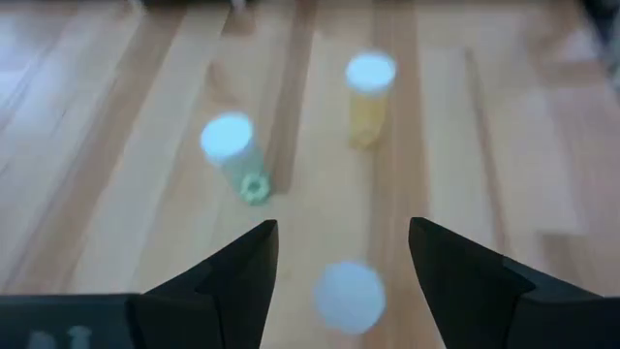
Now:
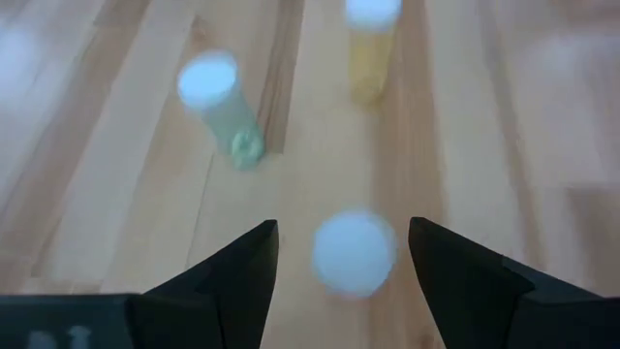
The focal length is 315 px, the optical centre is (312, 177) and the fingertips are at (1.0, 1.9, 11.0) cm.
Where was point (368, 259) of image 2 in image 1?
[362, 302]
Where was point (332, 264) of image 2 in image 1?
[330, 304]
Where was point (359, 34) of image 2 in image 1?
[358, 95]
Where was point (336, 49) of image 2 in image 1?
[338, 99]
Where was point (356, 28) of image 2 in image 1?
[355, 91]
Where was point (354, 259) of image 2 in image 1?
[348, 302]
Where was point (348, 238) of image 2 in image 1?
[343, 283]
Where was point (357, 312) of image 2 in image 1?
[353, 345]
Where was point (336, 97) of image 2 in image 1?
[337, 142]
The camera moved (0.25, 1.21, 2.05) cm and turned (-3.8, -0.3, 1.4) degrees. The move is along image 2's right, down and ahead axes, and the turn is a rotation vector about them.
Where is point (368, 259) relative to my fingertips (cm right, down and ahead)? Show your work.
Same point in image 1: (362, 302)
Lens distortion: small, but the shift is too small to rely on once the turn is undone
Depth ~ 9.6 cm
Right of the camera = (x - centre x) * depth / focal length = (368 - 312) * 9.6 / 315 = 1.7 cm
Down from the camera = (y - centre y) * depth / focal length = (259 - 177) * 9.6 / 315 = 2.5 cm
Offset = (right, down, depth) - fingertips = (1.7, 2.5, 9.6) - (1.0, 1.9, 11.0) = (0.7, 0.6, -1.4) cm
Between the fingers? yes
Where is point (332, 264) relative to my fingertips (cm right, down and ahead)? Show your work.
Same point in image 1: (330, 304)
Lens distortion: small
With the camera's turn undone = (330, 304) rotated by (3.8, 0.3, -1.4) degrees = (334, 280)
Disparity in y = 280 - 264 = 16 px
Pixels from centre = 280 - 177 = 103 px
Depth = (focal length * move down - pixels from centre * move ahead) / disparity = (315 * 1.21 - 103 * 2.05) / 16 = (381.15 - 211.15) / 16 = 170 / 16 = 10.6 cm
Right of the camera = (x - centre x) * depth / focal length = (332 - 312) * 10.6 / 315 = 0.7 cm
Down from the camera = (y - centre y) * depth / focal length = (264 - 177) * 10.6 / 315 = 2.9 cm
Offset = (right, down, depth) - fingertips = (0.7, 2.9, 10.6) - (1.0, 1.9, 11.0) = (-0.3, 1.0, -0.4) cm
Between the fingers? yes
